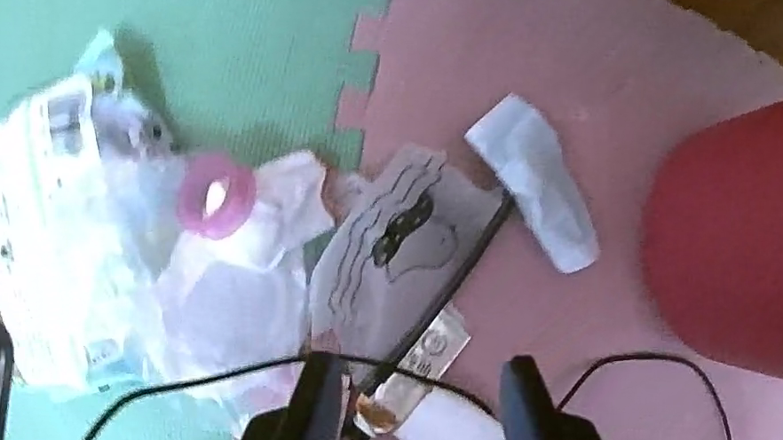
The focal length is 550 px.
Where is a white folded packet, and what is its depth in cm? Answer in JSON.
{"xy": [532, 181], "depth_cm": 35.4}
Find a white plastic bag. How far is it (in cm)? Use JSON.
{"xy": [29, 200], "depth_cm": 24.0}
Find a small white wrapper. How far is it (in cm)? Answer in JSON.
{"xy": [453, 436], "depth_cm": 35.2}
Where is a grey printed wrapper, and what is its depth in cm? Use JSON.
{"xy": [402, 234], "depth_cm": 31.1}
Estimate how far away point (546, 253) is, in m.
0.383
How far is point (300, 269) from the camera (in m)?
0.305
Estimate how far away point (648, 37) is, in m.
0.425
